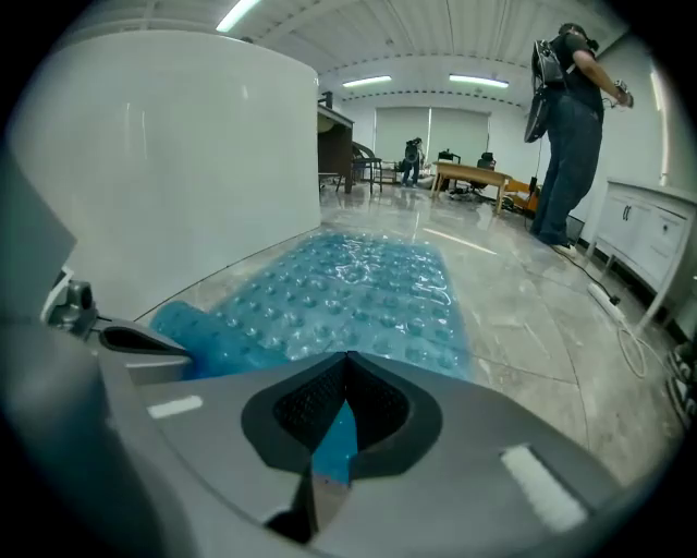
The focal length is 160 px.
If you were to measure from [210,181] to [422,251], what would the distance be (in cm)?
54.7

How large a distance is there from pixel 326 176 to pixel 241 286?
1.604 metres

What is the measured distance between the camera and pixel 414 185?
369.3 cm

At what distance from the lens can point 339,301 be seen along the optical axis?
0.267m

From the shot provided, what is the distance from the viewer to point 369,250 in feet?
1.438

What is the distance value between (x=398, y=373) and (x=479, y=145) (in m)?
5.587

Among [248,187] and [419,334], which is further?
[248,187]

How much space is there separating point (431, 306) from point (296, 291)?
234mm

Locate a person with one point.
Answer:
[565, 119]

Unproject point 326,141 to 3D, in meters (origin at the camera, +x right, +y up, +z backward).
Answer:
(-0.222, 1.366, -1.452)

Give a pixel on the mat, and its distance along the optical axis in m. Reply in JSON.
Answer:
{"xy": [358, 289], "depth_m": 0.294}

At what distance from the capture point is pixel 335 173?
62.31 inches

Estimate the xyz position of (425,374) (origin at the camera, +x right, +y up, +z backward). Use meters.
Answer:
(0.040, -0.052, -0.073)

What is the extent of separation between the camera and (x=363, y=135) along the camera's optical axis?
4.292 m

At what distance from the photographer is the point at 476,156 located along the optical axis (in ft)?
10.306

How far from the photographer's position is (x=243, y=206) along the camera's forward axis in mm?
355

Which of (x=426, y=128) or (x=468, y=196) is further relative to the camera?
(x=426, y=128)

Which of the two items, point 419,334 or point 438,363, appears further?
point 419,334

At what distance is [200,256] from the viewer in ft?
0.979
